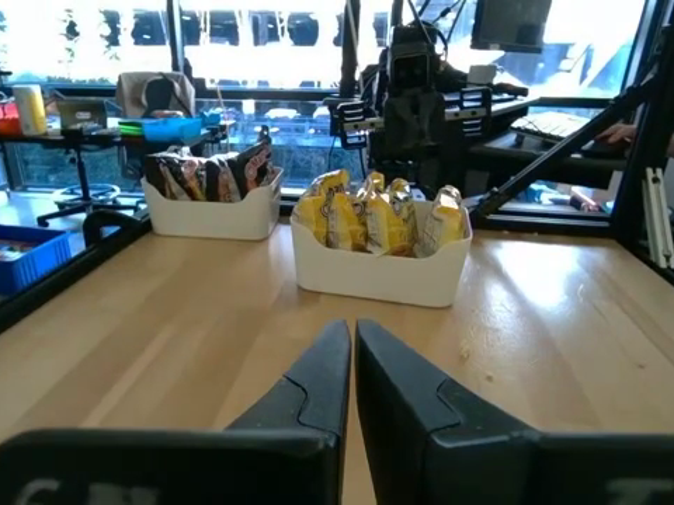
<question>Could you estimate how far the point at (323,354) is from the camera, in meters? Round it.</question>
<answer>0.08 meters</answer>
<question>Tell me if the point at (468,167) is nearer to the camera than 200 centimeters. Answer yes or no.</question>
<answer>yes</answer>
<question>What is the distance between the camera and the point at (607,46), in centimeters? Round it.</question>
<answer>295 centimeters</answer>
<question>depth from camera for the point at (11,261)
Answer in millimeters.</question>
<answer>2110 millimeters</answer>
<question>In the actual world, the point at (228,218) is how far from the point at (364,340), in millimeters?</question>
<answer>571 millimeters</answer>
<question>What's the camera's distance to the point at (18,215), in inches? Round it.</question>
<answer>119 inches</answer>
